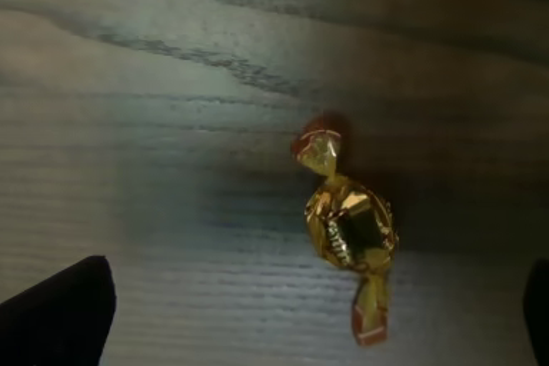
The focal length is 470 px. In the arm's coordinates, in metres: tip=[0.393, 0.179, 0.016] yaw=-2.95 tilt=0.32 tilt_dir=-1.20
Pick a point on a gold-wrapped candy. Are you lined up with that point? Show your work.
Gold-wrapped candy: at (348, 229)
Going straight down, the gripper lands at: (329, 223)
Error right in the picture ≈ 0.005 m
Error up in the picture ≈ -0.001 m
Picture right, in the arm's axes = (cos(yaw), sin(yaw)) = (cos(-2.95), sin(-2.95)) = (-0.982, -0.190)
Picture up, in the arm's axes = (-sin(yaw), cos(yaw)) = (0.190, -0.982)
Move = error right * picture right + error up * picture up = 0.005 * (-0.982, -0.190) + (-0.001) * (0.190, -0.982) = (-0.005, 0.000) m
Goal = tip + move = (0.393, 0.179) + (-0.005, 0.000) = (0.388, 0.179) m
Distance to move = sqrt((-0.005)^2 + 0.000^2) = 0.005 m
Lined up (within 0.02 m)? 0.005 < 0.02, so yes
